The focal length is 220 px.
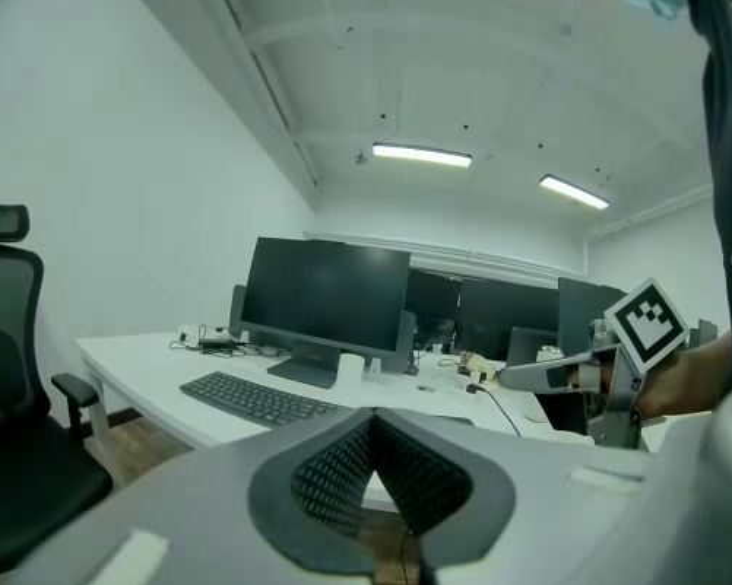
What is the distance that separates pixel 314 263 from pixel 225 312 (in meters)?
1.741

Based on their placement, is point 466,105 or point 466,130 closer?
point 466,105

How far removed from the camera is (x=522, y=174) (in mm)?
2858

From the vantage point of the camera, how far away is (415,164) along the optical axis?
3.345 meters

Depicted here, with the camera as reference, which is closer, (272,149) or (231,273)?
(231,273)

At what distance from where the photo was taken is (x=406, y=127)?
8.763 feet

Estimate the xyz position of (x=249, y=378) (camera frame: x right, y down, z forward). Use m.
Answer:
(-0.323, 0.235, 0.544)

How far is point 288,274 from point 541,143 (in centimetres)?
366.7

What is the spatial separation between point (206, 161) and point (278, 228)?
139.0 centimetres

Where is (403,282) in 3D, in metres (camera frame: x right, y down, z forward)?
(0.112, -0.031, 0.644)

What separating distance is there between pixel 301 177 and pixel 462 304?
11.589 feet

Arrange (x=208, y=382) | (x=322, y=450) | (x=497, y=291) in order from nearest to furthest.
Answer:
(x=322, y=450), (x=208, y=382), (x=497, y=291)

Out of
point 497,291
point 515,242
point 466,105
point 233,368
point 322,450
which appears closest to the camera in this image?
point 322,450

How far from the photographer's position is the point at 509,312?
958mm

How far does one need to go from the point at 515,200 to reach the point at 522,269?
1.370 m

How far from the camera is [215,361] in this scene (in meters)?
0.605

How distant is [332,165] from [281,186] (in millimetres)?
1435

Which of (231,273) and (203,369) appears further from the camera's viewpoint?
(231,273)

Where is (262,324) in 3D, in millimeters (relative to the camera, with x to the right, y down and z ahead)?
(-344, 105, 689)

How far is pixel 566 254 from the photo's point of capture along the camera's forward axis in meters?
3.218

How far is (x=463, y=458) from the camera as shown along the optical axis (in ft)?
0.183

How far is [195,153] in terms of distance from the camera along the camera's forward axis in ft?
4.364

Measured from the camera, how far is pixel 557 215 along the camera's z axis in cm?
332.9
